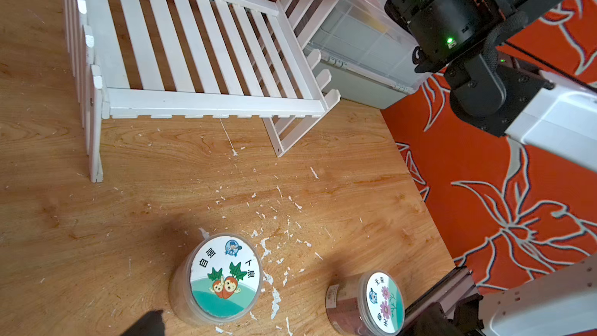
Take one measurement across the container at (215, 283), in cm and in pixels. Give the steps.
Physical size: about 8.1 cm
Edges: (188, 255), (246, 313)
Size in pixels = sqrt((246 - 188)^2 + (313 - 255)^2) = 82 px
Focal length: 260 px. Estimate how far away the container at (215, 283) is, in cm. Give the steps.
Depth = focal length * physical size / size in pixels = 260 * 8.1 / 82 = 25.7 cm
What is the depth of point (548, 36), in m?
0.559
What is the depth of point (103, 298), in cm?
27.5
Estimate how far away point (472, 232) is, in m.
0.691
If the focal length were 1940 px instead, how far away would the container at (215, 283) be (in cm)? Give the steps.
Depth = focal length * physical size / size in pixels = 1940 * 8.1 / 82 = 191.6 cm
